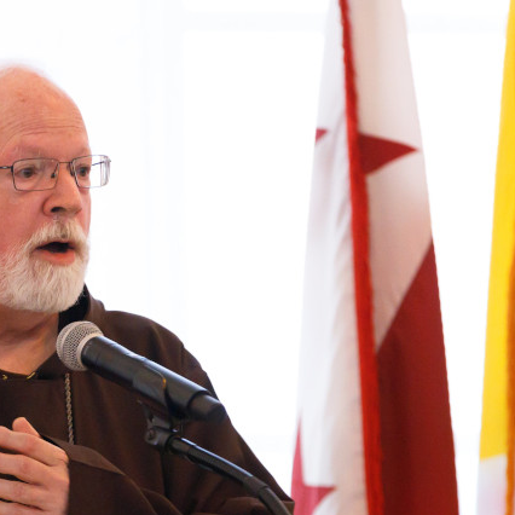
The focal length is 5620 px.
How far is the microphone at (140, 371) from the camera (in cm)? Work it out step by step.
Opposite edges: (59, 332), (217, 421)
Real size across the view ≈ 17.4 cm
Apparent size = √((217 − 59)² + (421 − 332)²) = 181 px
Depth = focal length × real size / apparent size = 5620 × 17.4 / 181 = 540.3 cm
